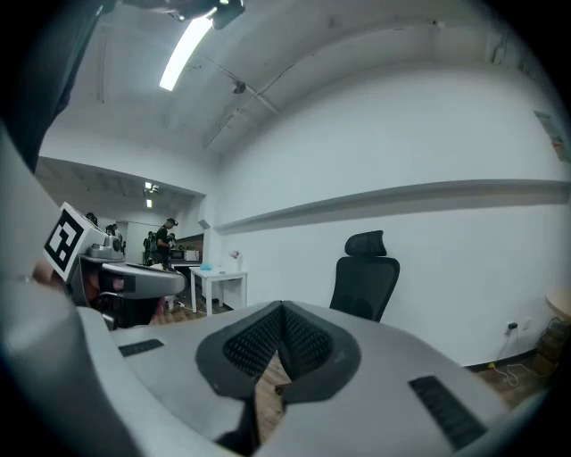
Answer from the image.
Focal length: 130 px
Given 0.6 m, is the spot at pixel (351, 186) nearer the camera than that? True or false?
False.
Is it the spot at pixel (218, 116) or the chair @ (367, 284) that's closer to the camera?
chair @ (367, 284)
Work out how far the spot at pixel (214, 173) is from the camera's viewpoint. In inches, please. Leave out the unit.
97.4
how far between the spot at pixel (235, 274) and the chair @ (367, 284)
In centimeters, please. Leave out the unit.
143.2
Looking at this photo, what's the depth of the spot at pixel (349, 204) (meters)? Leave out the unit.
1.037
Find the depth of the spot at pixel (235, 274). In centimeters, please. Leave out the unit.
158.2
